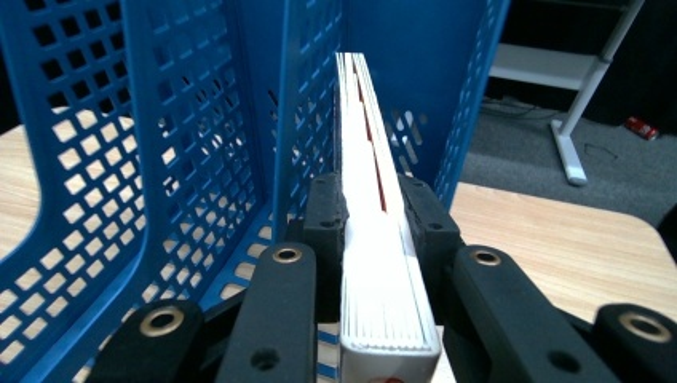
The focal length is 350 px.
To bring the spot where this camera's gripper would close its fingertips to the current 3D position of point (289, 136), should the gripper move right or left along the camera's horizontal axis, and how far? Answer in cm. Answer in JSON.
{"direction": "left", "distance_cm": 3.3}

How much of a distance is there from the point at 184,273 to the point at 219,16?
0.202 metres

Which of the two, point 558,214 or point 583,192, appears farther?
point 583,192

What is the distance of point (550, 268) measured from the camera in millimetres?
323

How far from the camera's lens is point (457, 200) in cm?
38.8

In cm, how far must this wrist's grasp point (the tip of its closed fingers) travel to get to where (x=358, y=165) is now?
1.6

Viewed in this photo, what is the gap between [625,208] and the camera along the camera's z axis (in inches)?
50.39

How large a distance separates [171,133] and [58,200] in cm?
10.4

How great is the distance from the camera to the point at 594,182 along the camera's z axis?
1381 millimetres

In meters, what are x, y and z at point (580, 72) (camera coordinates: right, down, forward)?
(1.055, -0.516, 1.498)

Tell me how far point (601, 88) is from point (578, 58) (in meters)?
0.194

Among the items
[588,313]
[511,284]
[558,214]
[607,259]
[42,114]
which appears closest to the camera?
[511,284]

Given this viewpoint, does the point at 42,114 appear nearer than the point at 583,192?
Yes

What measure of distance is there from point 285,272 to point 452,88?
0.211m

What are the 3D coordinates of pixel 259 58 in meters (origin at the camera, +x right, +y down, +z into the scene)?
(-0.061, -0.103, 0.269)

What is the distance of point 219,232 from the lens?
0.970 feet

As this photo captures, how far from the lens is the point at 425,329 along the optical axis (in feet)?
0.211

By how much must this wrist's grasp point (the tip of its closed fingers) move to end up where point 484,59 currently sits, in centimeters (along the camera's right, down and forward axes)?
(5.5, -6.3, 3.7)

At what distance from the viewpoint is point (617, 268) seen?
32.6 cm

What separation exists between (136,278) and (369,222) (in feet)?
0.598

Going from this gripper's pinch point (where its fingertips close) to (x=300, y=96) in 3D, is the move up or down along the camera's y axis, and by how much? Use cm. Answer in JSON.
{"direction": "up", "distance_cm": 5.4}

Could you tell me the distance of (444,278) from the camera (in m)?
0.079

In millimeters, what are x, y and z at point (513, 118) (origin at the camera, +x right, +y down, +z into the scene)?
(876, -361, 1727)

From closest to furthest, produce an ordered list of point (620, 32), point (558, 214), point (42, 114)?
point (42, 114), point (558, 214), point (620, 32)

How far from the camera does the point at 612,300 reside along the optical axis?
0.985ft

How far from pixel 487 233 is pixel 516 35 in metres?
1.627

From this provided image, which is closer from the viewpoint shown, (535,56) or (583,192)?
(583,192)
